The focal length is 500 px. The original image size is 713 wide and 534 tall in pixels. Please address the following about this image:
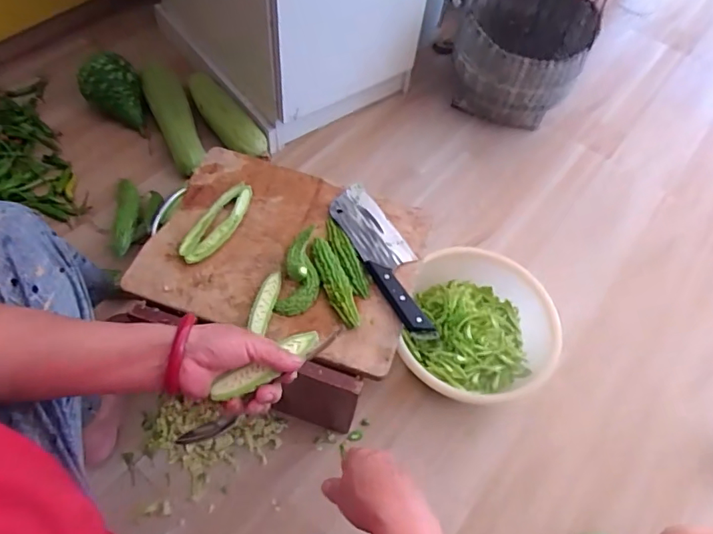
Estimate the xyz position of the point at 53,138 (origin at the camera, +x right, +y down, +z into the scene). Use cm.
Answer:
(-65.7, -27.9, 109.5)

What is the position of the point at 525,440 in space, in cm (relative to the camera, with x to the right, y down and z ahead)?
(27.9, 28.8, 83.5)

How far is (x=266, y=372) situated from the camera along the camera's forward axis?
48.7 cm

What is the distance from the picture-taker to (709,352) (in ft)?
3.168

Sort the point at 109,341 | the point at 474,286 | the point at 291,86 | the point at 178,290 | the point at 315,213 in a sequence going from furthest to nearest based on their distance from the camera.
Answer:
the point at 291,86
the point at 474,286
the point at 315,213
the point at 178,290
the point at 109,341

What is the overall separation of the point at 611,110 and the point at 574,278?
1.887 feet

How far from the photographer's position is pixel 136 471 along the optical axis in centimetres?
78.8

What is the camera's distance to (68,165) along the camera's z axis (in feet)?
3.472

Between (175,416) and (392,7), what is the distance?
1002mm

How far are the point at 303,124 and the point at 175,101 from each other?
0.953 ft

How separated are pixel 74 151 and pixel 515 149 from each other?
1.014 m

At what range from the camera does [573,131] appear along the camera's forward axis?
4.162ft

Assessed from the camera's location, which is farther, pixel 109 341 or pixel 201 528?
pixel 201 528

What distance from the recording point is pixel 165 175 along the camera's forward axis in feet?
3.572

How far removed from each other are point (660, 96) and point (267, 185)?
1163 mm

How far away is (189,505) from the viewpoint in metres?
0.770

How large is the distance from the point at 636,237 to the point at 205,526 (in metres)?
1.025

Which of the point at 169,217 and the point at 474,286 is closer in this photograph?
the point at 169,217

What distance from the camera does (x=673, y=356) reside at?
3.120 ft

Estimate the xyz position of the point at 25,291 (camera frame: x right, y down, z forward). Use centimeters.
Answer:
(-32.1, 2.4, 48.9)

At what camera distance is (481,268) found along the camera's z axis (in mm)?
954

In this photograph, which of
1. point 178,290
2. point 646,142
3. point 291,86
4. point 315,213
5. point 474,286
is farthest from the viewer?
point 291,86

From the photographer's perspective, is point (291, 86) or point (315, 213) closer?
point (315, 213)
